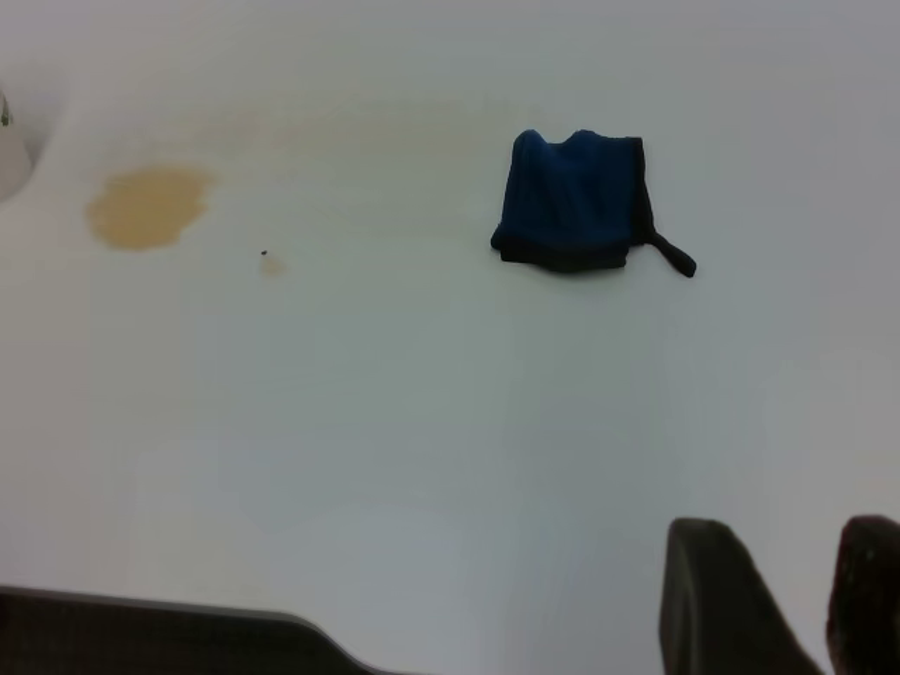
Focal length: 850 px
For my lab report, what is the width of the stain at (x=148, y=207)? about 0.085 m
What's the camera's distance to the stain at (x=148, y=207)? about 0.625 m
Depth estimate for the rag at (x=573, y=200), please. about 0.597 m
